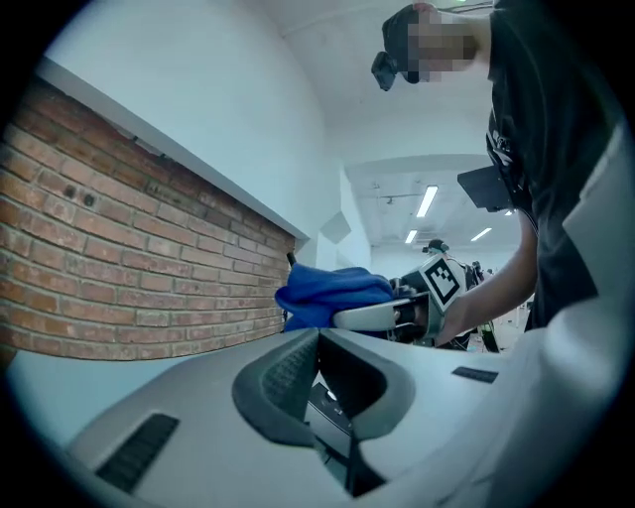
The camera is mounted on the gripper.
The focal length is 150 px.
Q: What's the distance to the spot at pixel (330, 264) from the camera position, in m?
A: I'd estimate 1.272 m.
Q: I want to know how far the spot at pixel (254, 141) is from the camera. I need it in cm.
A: Depth: 56.6 cm.
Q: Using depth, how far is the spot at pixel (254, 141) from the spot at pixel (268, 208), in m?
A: Just about 0.330 m.
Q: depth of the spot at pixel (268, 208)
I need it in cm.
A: About 68.0 cm from the camera.
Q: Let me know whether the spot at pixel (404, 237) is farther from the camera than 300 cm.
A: Yes.
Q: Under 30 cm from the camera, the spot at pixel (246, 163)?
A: No.
